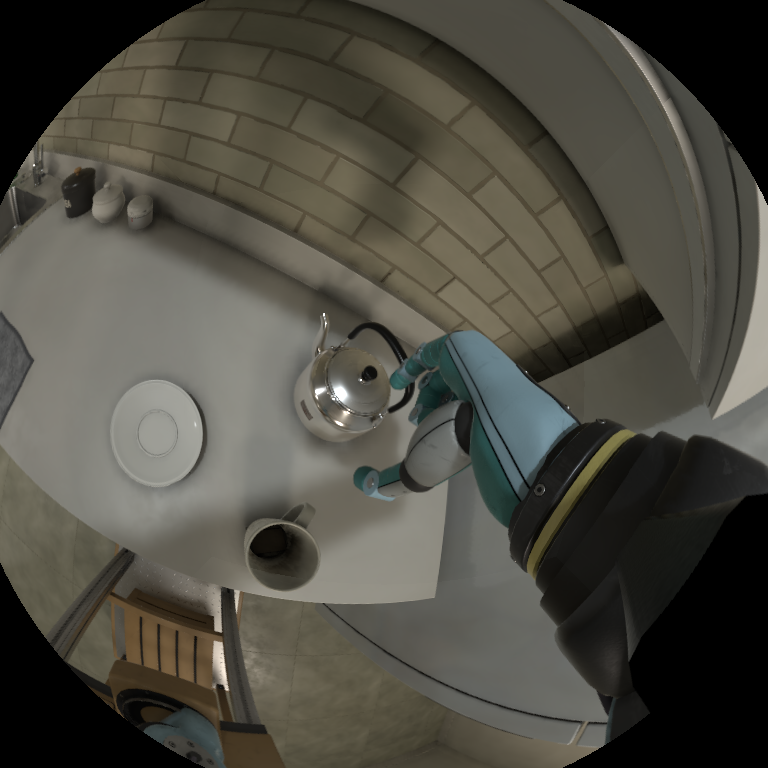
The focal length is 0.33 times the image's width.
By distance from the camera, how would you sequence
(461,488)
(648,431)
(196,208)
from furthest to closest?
(461,488) > (196,208) > (648,431)

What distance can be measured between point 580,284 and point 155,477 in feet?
2.662

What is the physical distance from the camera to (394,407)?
0.335m

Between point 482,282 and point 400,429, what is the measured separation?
1.139 ft

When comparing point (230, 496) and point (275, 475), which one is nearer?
point (230, 496)

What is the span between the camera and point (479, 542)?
0.478 metres

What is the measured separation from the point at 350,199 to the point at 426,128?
0.182 metres

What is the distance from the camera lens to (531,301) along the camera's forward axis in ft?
1.558

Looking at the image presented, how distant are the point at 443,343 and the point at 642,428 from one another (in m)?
0.460

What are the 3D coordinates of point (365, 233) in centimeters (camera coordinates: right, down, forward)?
(-3.4, -28.0, 41.7)

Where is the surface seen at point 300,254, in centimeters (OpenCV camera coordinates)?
(-16.8, -26.0, 44.9)

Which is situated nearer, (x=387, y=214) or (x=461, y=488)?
(x=387, y=214)

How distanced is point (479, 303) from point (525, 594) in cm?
62.0

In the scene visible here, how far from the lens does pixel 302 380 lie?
1.232ft

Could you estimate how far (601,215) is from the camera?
0.264m

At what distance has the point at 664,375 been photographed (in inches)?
10.43

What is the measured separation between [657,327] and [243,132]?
2.815ft

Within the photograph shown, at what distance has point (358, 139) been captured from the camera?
0.865 feet

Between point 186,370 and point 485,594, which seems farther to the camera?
point 485,594

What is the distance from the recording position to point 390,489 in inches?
5.26

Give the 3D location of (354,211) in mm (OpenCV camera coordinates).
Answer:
(-52, -306, 380)

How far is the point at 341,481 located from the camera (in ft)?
1.317

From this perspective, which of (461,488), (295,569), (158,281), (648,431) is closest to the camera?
(295,569)
